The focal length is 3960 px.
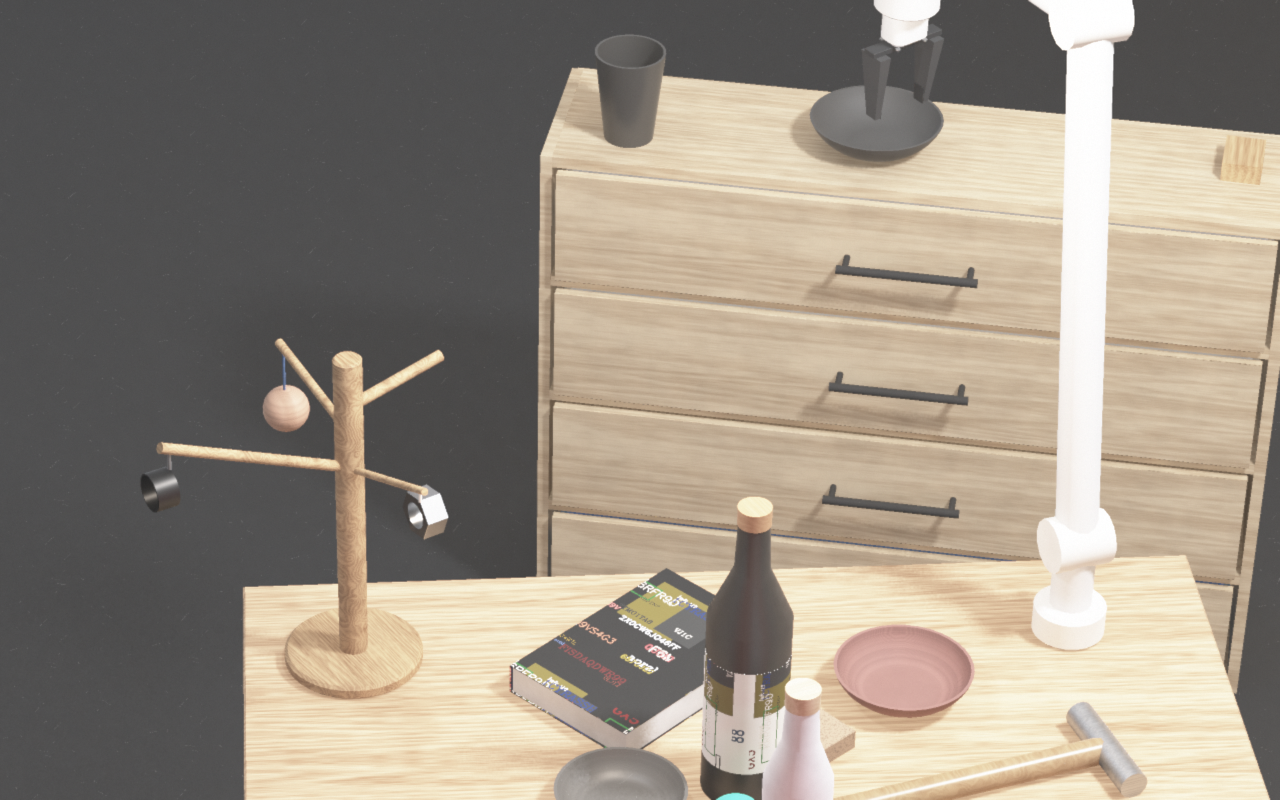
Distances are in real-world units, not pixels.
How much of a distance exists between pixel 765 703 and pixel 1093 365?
442mm

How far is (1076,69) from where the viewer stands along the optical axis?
11.316 feet

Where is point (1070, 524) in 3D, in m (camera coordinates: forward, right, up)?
(3.646, 0.397, -0.115)

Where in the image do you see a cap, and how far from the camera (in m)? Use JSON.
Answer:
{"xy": [160, 489], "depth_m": 3.420}

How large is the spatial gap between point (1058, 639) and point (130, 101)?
2805mm

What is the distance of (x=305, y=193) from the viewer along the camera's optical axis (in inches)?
233.27

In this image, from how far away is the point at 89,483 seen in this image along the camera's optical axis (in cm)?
528.1

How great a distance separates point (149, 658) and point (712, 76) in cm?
170.2

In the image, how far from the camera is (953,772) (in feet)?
11.522

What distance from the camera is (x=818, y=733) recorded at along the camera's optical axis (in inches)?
129.55

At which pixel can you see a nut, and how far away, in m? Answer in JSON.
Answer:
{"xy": [425, 513], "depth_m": 3.451}

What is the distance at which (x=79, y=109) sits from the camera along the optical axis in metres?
6.122

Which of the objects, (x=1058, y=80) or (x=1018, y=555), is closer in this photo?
(x=1018, y=555)

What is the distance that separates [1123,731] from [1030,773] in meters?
0.126

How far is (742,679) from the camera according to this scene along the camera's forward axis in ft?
11.229

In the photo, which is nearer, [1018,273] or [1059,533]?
[1059,533]

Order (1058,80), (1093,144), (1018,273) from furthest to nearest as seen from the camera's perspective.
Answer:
(1058,80)
(1018,273)
(1093,144)

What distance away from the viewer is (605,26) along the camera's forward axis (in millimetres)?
6385

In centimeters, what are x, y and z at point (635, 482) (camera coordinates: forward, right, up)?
(490.8, -0.6, -10.2)
